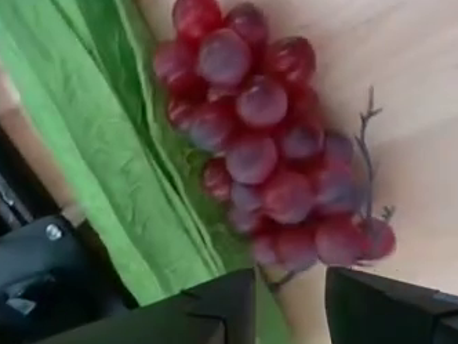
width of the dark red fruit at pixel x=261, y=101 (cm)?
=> It's about 1.7 centimeters across.
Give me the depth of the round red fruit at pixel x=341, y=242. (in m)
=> The camera is 0.176 meters from the round red fruit at pixel x=341, y=242.
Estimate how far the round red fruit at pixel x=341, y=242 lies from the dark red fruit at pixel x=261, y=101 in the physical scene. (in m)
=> Approximately 0.064 meters.
